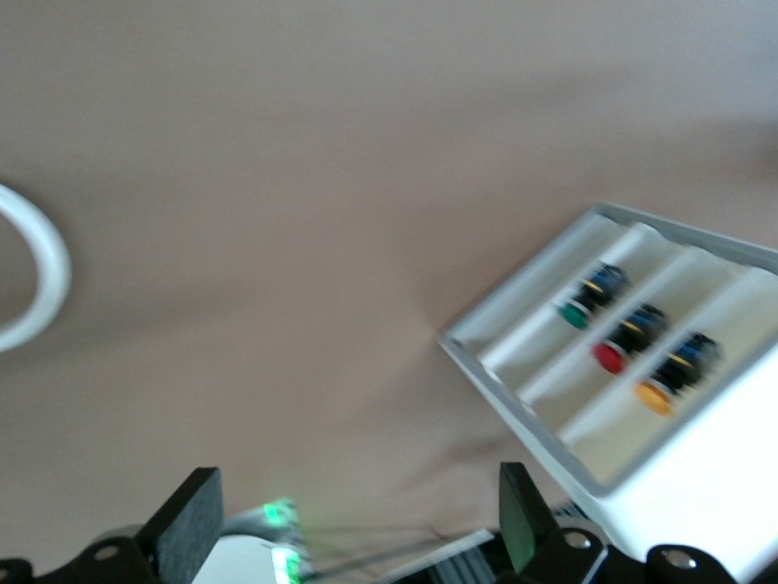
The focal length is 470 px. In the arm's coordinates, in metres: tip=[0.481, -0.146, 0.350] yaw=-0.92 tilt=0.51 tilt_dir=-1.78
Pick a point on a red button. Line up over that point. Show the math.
Red button: pixel (609, 355)
Where the gripper would land: (257, 211)
Gap right in the image: about 0.309 m
Gap up in the image: about -0.139 m
Image right, in the arm's axes = (cos(yaw), sin(yaw)) = (cos(-0.92), sin(-0.92)) = (0.606, -0.796)
Image up, in the arm's axes = (-sin(yaw), cos(yaw)) = (0.796, 0.606)
Move = gap right * image right + gap up * image up = 0.309 * (0.606, -0.796) + (-0.139) * (0.796, 0.606) = (0.077, -0.330) m
Target = tip + move = (0.481, -0.146) + (0.077, -0.330) = (0.558, -0.476) m
Length of the move = sqrt(0.077^2 + (-0.330)^2) = 0.339 m
Already lined up (within 0.02 m)? 0.339 >= 0.02, so no
